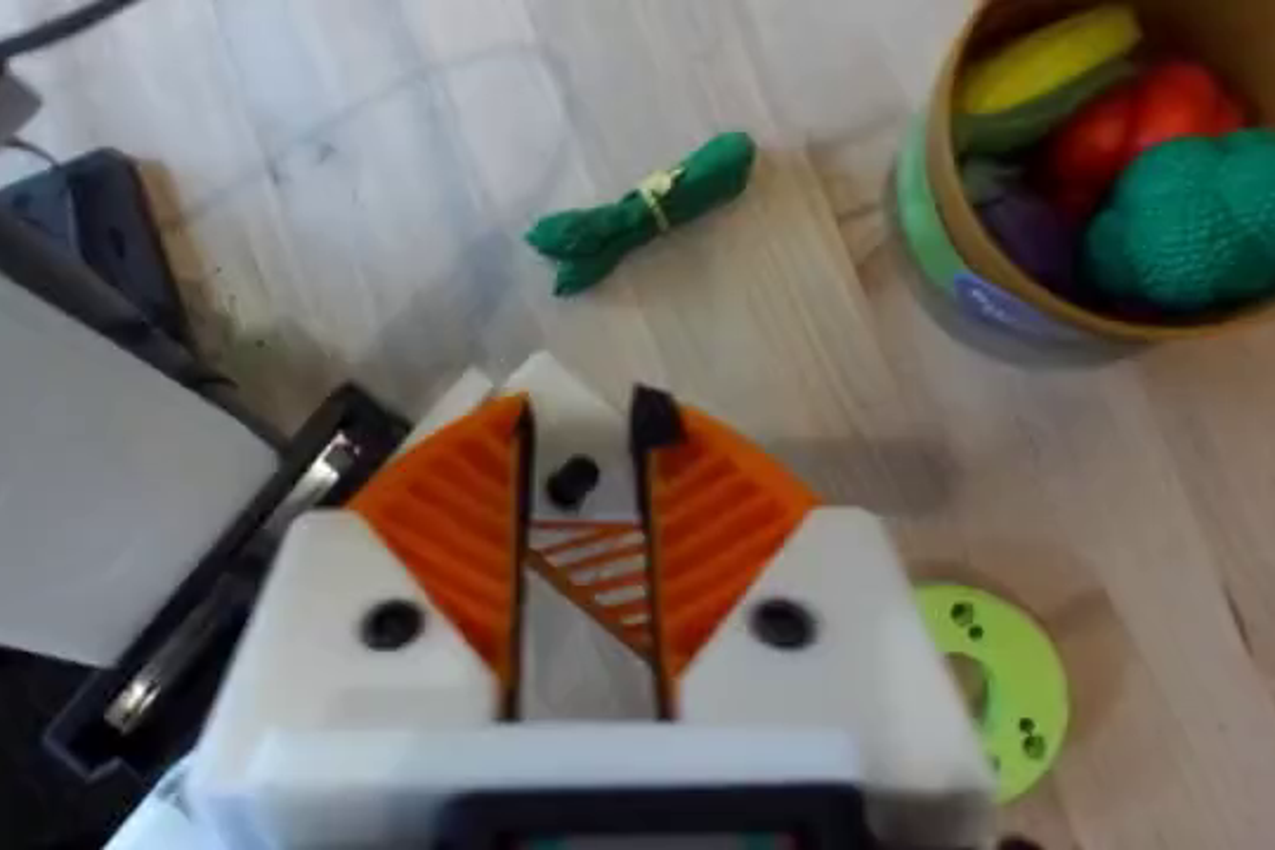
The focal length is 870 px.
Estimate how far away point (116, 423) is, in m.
0.165
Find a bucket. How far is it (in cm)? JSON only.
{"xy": [1007, 308], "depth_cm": 31.2}
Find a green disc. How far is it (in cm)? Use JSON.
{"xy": [995, 685], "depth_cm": 35.0}
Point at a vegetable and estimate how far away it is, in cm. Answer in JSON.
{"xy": [645, 199], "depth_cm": 37.2}
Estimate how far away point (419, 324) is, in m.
0.403
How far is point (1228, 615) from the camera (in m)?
0.360
